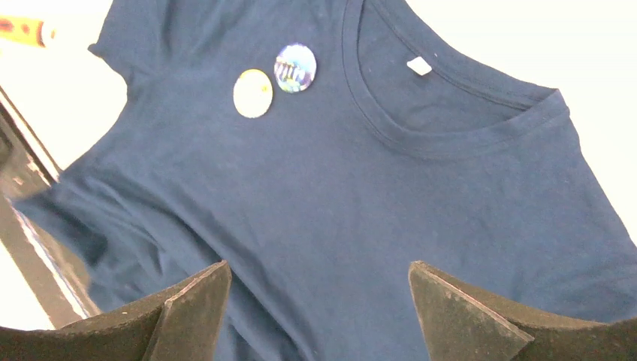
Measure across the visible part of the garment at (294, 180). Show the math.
Real span ≈ 51.2 cm
Edges: (60, 180), (596, 180)
Apparent span = 596 − 60 = 536 px
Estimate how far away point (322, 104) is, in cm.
30.1
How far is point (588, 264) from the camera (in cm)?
24.0
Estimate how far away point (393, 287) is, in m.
0.279
